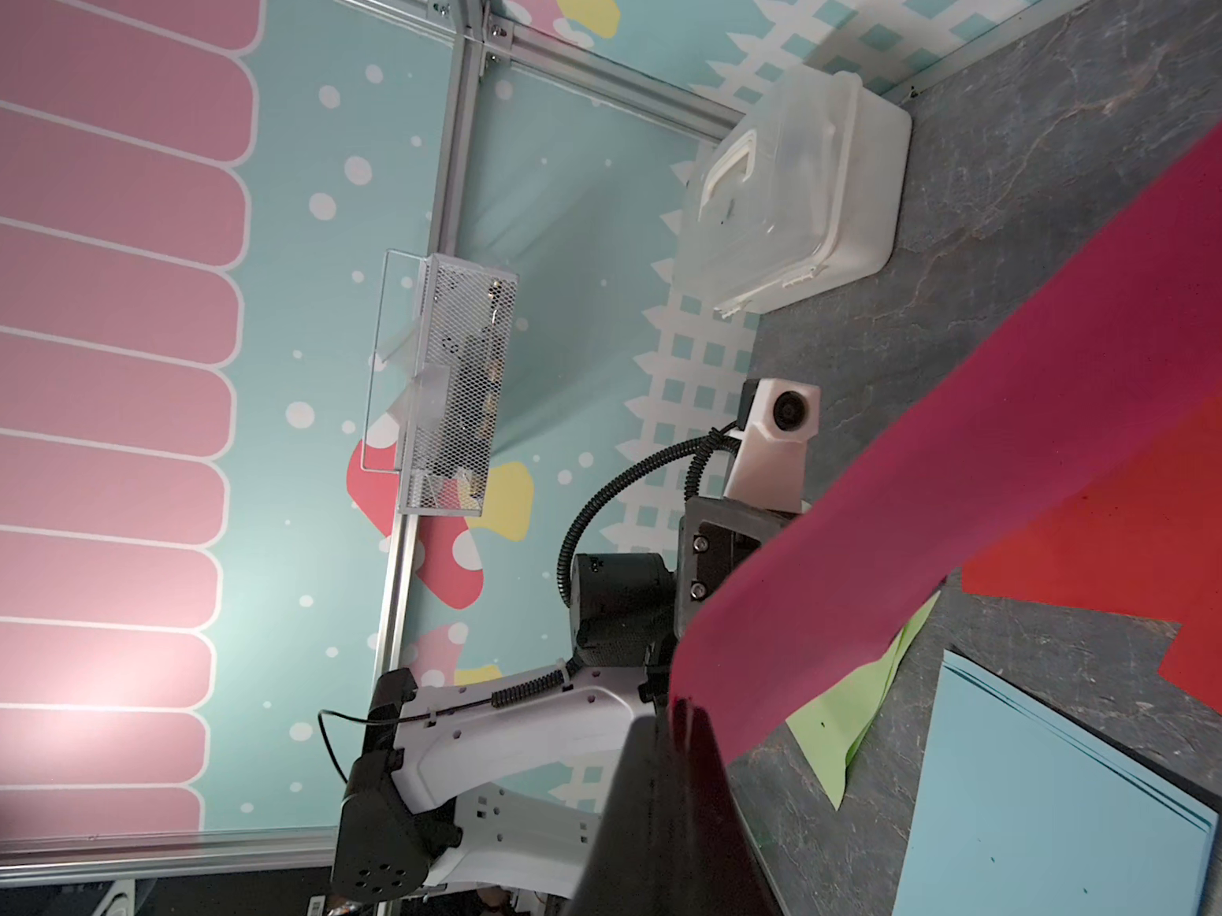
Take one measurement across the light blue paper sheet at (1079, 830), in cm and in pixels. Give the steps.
Real span ≈ 16.0 cm
Endpoints: (917, 798), (1209, 856)
Span in the image = sqrt((1209 - 917)^2 + (856 - 798)^2) = 298 px
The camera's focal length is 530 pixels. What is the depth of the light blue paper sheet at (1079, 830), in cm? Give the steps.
Depth = focal length * real span / span in the image = 530 * 16.0 / 298 = 28.5 cm
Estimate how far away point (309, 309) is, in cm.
62.3
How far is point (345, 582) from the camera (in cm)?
69.8
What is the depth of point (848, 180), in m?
0.455
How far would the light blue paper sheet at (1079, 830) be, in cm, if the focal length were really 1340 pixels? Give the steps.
Depth = focal length * real span / span in the image = 1340 * 16.0 / 298 = 71.9 cm
